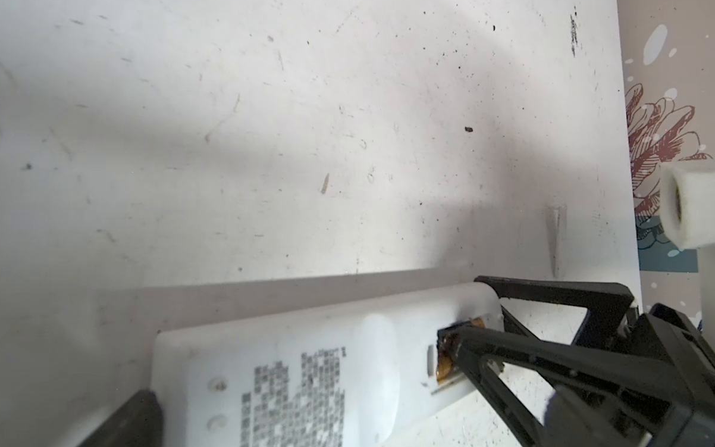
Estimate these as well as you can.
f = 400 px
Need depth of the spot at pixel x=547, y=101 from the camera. 0.370 m from the camera.
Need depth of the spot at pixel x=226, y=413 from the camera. 0.107 m from the camera.
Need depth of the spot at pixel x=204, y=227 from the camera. 0.123 m from the camera.
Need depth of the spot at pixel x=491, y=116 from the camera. 0.274 m from the camera.
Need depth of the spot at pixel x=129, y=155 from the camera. 0.107 m from the camera.
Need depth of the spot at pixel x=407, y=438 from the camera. 0.196 m from the camera.
